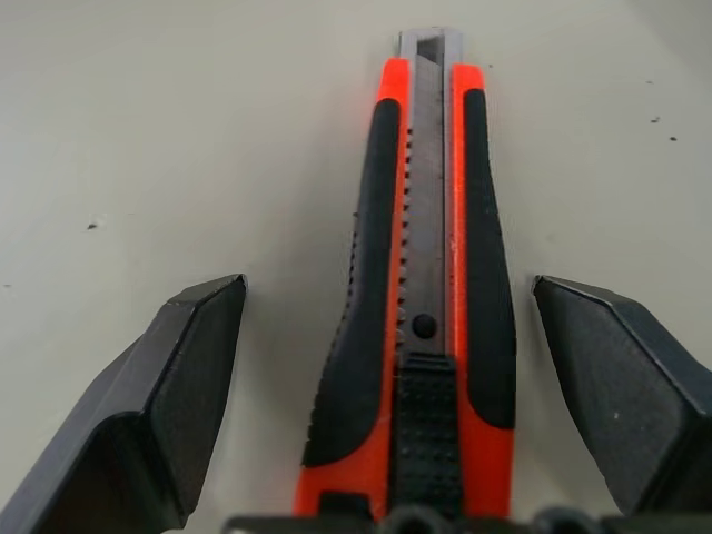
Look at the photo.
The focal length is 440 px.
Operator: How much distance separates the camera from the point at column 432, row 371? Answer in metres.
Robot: Estimated at 0.08 metres.
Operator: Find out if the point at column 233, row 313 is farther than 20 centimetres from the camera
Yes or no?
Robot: no
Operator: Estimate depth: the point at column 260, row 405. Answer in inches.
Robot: Maybe 4 inches.
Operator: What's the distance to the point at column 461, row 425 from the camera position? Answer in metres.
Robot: About 0.07 metres from the camera.
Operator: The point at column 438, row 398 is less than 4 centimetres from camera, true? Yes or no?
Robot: no
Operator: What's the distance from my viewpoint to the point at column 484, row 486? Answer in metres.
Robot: Roughly 0.07 metres.
